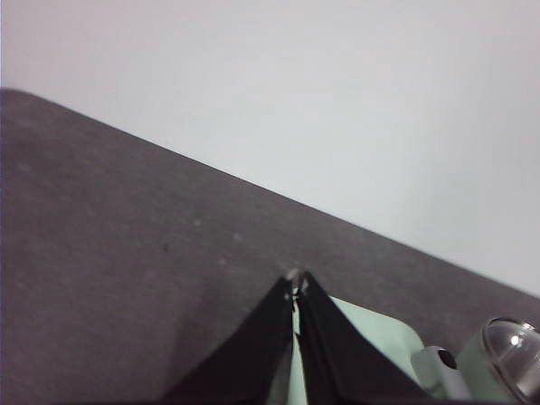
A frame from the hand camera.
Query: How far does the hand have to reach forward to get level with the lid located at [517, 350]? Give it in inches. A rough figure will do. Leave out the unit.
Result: 10
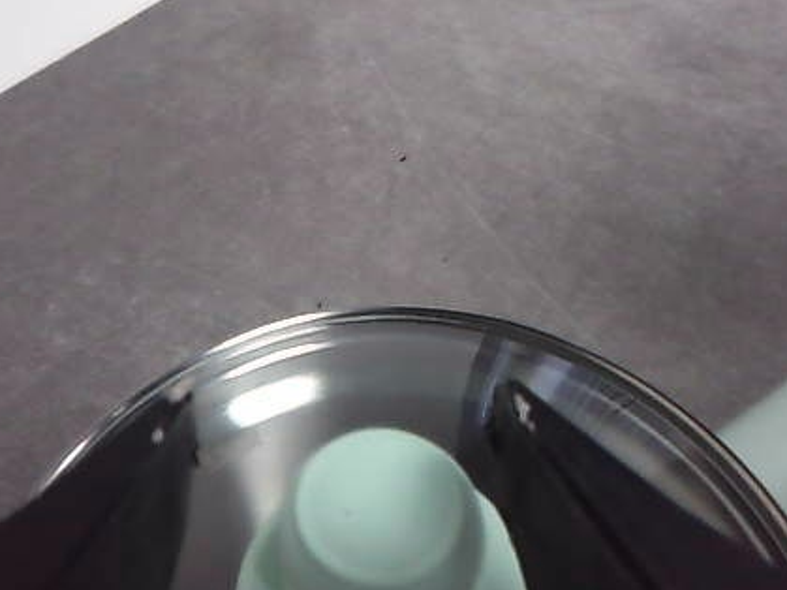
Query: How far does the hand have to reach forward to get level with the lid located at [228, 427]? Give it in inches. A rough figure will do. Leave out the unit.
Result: 3
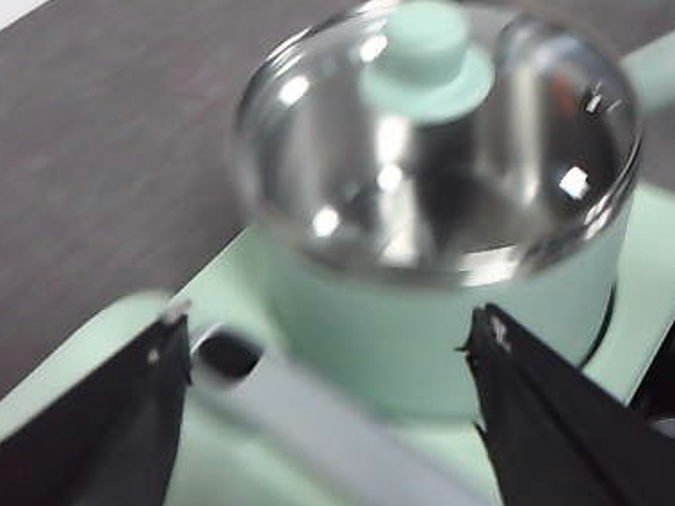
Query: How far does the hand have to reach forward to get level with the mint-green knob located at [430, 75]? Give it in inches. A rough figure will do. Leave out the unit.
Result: 7
